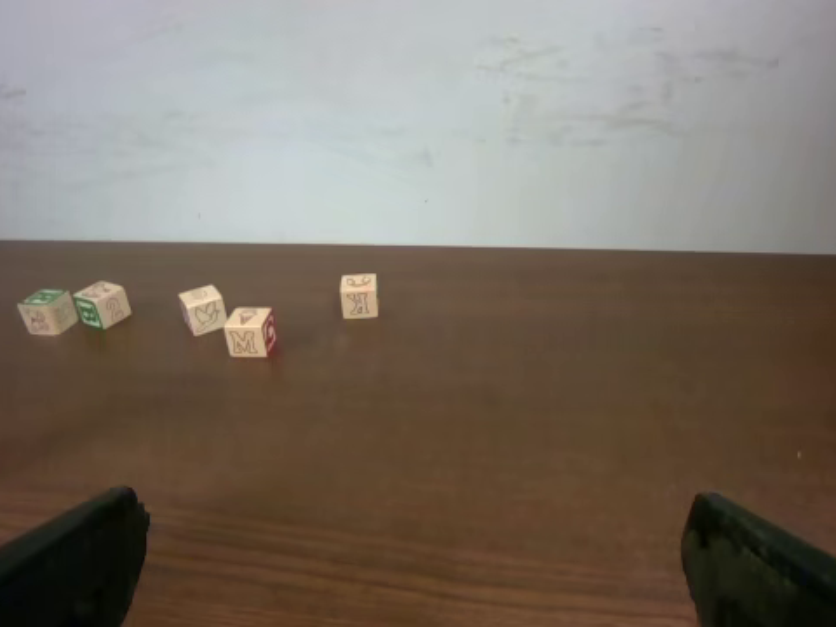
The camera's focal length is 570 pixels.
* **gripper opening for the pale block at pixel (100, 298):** 4.4 centimetres
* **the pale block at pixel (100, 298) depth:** 48.8 centimetres
